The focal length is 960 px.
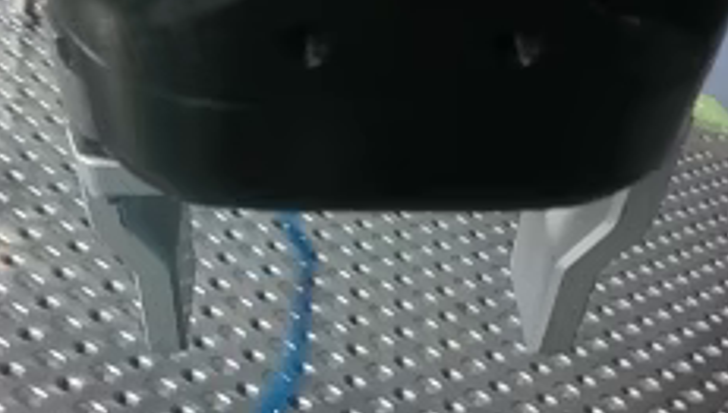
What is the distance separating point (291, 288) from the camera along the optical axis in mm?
404

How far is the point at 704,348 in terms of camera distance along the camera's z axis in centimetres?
46.5

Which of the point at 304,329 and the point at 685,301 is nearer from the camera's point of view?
the point at 304,329

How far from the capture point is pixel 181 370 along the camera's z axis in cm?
33.6

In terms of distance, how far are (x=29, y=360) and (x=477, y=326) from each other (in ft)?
0.634

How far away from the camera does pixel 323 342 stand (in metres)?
0.377

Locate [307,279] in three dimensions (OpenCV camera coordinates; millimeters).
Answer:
(-24, 31, 411)

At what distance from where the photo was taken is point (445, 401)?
1.211ft

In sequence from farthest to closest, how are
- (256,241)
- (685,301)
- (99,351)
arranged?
(685,301), (256,241), (99,351)

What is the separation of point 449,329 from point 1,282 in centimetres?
18.4

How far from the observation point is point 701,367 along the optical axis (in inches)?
17.62

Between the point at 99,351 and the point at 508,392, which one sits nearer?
the point at 99,351

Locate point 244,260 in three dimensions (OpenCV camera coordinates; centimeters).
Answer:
(-5.1, 2.3, 40.9)

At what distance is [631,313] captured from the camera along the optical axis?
0.471 m

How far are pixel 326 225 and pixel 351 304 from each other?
0.061m

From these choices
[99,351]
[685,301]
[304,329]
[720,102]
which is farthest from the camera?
[720,102]

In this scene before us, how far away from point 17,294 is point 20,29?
9.70 inches

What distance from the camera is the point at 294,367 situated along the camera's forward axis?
36.0 cm

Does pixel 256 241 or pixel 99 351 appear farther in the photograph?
pixel 256 241

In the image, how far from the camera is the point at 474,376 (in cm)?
38.8

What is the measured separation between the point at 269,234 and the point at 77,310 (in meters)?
0.110

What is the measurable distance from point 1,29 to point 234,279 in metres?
0.242

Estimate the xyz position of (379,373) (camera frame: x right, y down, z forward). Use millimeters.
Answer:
(6, 66, 375)
